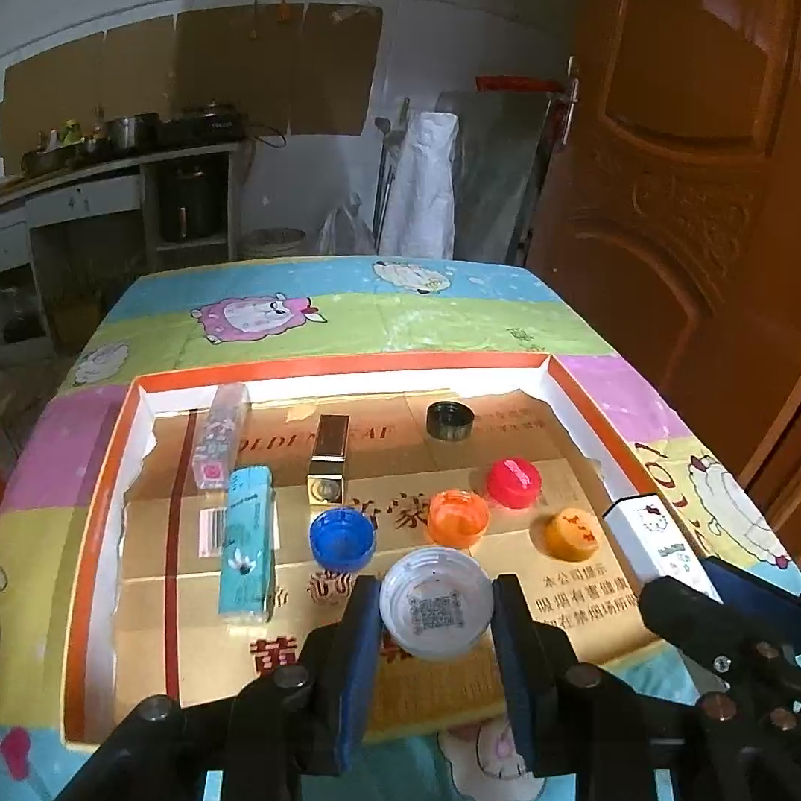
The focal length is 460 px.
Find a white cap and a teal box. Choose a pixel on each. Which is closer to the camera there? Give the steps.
White cap: at (438, 604), depth ≈ 12.0 cm
Teal box: at (248, 542), depth ≈ 19.5 cm
Compare the depths: 12.0 < 19.5
Closer to the camera: white cap
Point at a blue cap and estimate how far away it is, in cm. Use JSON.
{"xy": [342, 536], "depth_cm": 20.9}
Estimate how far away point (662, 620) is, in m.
0.122
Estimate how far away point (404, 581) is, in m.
0.121
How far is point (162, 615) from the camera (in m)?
0.174
